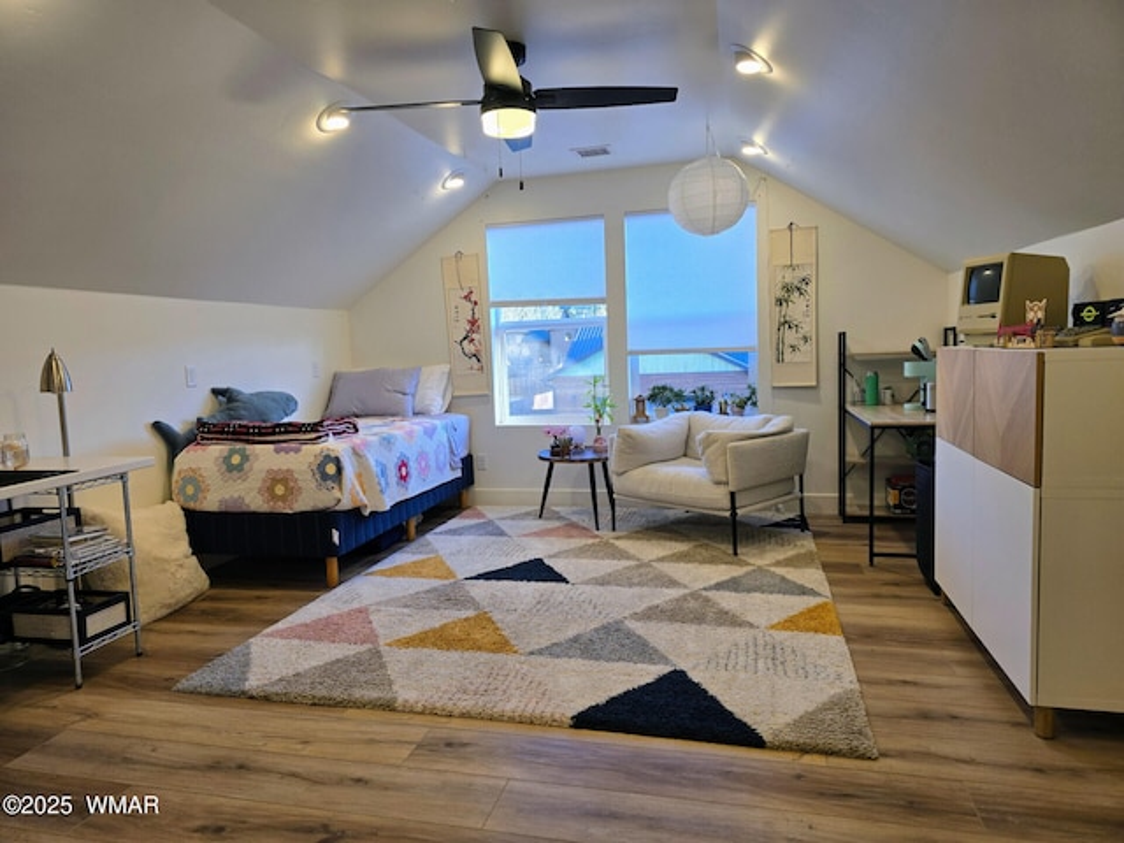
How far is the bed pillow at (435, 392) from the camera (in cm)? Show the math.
Endpoints: (433, 365), (433, 415)
Actual size ≈ 37.6 cm
Apparent size = 415 - 365 = 50 px
Focal length ≈ 720 px
Depth = focal length * actual size / apparent size = 720 * 37.6 / 50 = 541.4 cm
